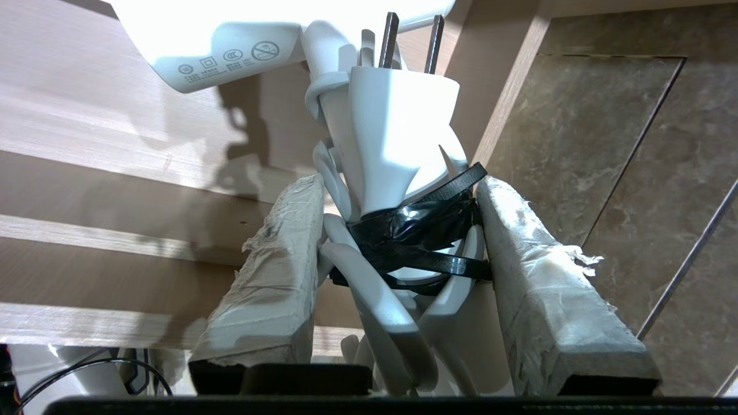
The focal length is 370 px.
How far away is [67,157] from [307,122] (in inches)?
9.84

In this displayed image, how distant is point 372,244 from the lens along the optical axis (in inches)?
4.48

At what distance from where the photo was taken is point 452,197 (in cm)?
11.8

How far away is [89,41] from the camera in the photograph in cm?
35.0

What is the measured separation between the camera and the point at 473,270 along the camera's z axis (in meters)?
0.11

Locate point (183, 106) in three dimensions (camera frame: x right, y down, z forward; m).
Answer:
(-0.196, -0.107, 0.390)

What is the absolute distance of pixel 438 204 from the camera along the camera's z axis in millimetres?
117

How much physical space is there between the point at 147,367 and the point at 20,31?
1.428ft

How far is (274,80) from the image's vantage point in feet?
1.32

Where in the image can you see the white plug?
(397, 132)

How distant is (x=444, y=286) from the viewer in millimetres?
114

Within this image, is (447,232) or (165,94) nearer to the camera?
(447,232)

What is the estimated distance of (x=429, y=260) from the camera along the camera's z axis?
11.1 cm

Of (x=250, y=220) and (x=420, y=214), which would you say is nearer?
(x=420, y=214)

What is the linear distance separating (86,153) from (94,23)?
0.13m

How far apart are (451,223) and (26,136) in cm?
45.0

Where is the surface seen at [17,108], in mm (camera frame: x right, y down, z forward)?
(-341, -95, 357)

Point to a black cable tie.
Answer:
[455, 266]
